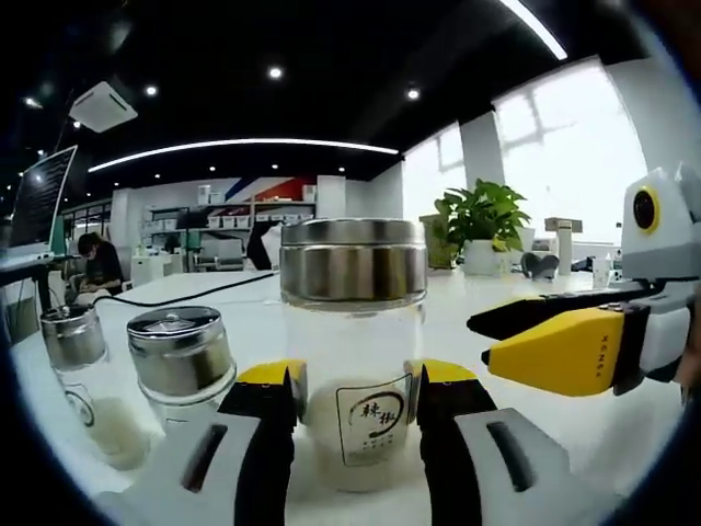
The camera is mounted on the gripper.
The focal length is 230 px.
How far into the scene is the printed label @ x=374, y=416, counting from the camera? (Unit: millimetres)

66

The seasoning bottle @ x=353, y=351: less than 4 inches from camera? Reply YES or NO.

YES

